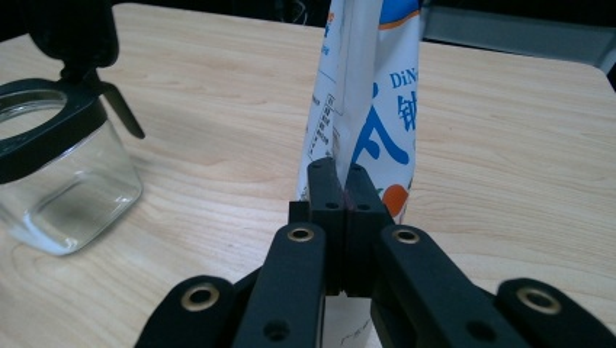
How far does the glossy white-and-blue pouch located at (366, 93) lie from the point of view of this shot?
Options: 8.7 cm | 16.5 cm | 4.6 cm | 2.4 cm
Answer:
8.7 cm
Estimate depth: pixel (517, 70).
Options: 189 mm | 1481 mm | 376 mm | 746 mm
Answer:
376 mm
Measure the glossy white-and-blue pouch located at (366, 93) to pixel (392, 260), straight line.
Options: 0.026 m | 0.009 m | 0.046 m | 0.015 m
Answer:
0.046 m
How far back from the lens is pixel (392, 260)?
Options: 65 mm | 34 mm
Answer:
65 mm
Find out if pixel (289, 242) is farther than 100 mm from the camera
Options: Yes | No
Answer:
No
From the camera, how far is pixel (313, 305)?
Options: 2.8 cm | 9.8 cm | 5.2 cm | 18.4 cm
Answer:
5.2 cm
